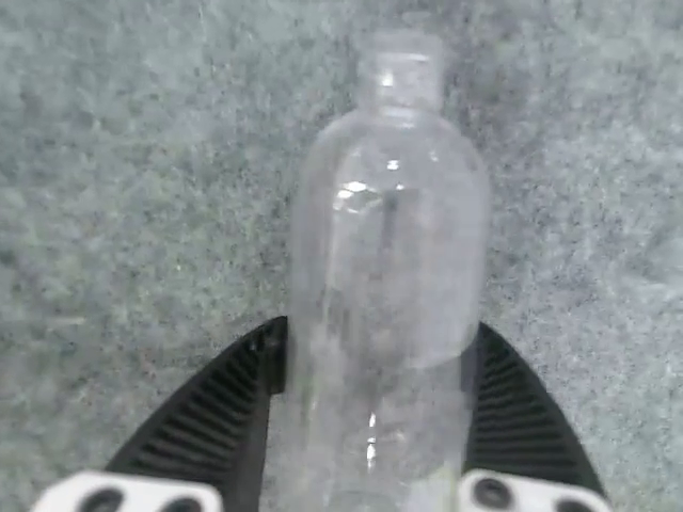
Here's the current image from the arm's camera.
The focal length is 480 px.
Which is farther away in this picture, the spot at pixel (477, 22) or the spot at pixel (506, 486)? the spot at pixel (477, 22)
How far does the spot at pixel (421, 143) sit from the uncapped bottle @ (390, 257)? 33 millimeters
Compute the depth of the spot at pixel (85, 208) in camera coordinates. 128 millimeters
